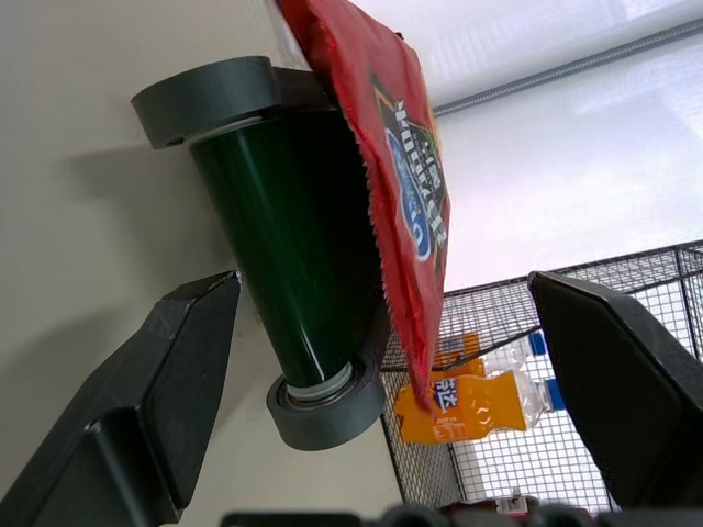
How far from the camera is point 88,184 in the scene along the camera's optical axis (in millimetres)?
129

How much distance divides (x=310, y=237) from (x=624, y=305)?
0.260 ft

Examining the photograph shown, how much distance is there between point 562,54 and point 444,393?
0.695 metres

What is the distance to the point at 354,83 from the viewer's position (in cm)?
9.2

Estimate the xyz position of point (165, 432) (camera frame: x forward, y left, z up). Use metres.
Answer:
(0.066, 0.029, -0.026)

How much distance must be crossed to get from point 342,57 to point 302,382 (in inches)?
3.46

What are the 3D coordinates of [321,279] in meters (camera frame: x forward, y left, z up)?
(0.128, 0.009, -0.004)

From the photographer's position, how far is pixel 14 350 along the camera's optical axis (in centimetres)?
9.9

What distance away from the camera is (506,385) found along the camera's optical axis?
403 mm

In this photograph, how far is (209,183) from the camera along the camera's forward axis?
0.118 m

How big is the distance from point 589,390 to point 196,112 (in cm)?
10.5

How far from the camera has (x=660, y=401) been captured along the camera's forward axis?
0.064m

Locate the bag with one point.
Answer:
(400, 186)

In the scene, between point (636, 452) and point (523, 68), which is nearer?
point (636, 452)

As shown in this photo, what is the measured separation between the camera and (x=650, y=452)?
0.217 feet

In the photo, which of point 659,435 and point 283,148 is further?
point 283,148

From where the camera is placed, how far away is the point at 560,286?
9.4cm

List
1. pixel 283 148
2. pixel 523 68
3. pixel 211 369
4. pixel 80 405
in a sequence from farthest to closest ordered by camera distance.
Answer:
1. pixel 523 68
2. pixel 283 148
3. pixel 211 369
4. pixel 80 405
